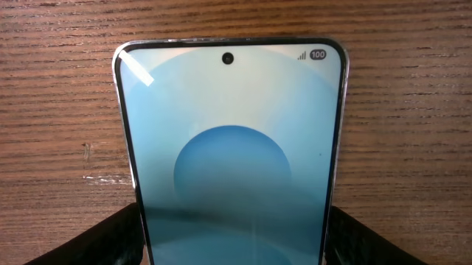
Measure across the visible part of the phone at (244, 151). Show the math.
True span ≈ 7.0 cm
Edges: (128, 151), (336, 151)
Span in pixels = 336 - 128 = 208 px
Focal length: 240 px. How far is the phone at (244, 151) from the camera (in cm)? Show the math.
Depth = focal length · true span / span in pixels = 240 · 7.0 / 208 = 8.1 cm
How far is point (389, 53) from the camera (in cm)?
7.8
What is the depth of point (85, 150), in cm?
8.9
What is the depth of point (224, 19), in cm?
7.5
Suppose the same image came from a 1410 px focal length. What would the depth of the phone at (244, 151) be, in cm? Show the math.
Depth = focal length · true span / span in pixels = 1410 · 7.0 / 208 = 47.5 cm
